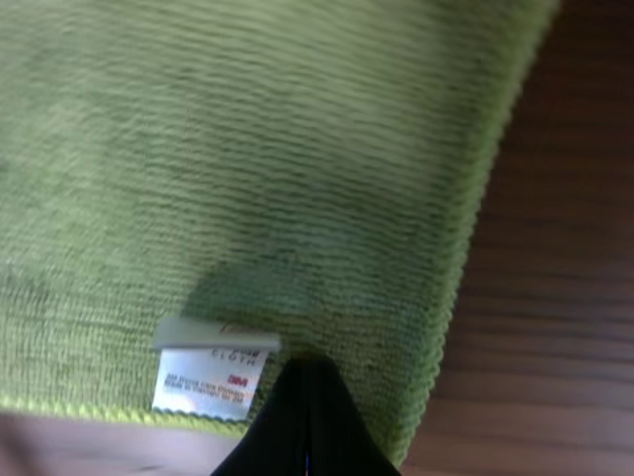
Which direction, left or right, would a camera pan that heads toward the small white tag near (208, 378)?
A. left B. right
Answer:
A
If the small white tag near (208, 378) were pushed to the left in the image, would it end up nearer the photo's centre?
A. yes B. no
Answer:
B
